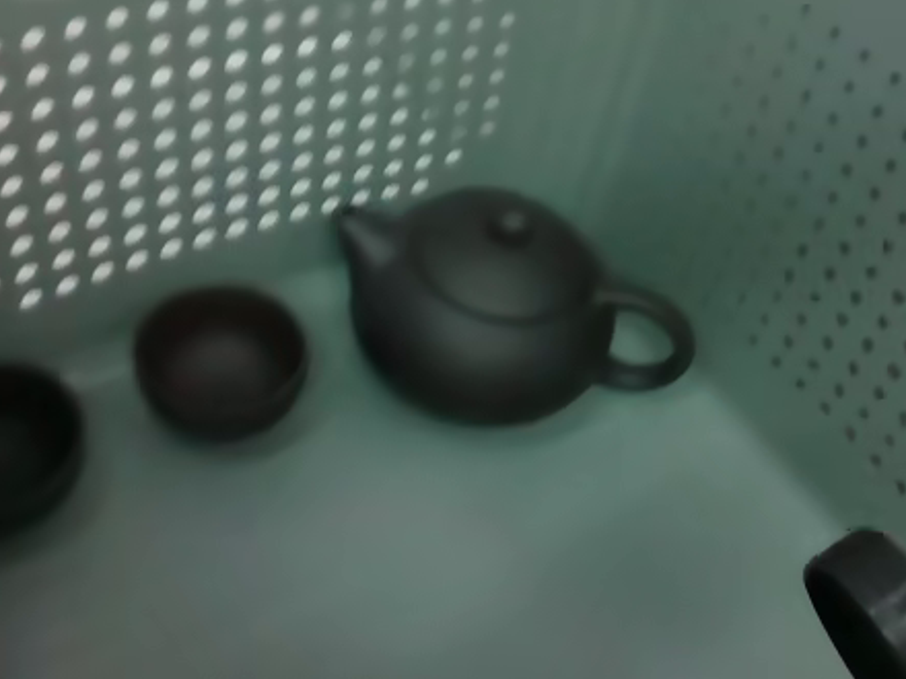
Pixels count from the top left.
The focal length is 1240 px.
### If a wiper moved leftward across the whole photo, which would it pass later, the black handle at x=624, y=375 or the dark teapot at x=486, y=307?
the dark teapot

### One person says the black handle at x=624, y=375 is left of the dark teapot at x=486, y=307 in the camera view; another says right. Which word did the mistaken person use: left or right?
left

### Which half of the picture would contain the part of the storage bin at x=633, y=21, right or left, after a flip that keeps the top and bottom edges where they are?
left

